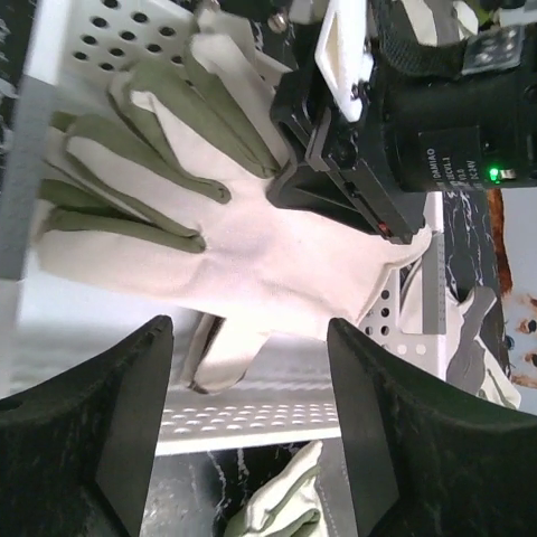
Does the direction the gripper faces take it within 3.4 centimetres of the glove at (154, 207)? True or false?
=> False
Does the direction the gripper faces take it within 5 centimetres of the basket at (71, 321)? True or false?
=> False
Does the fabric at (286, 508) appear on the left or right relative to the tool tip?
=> My answer: right.
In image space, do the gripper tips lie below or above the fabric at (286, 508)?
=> The gripper tips appear above the fabric at (286, 508) in the photo.
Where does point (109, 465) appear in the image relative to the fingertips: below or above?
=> In the image, point (109, 465) is below the fingertips.
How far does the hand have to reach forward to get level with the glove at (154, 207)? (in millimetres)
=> Approx. 95 millimetres.
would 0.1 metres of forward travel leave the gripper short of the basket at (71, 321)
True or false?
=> False
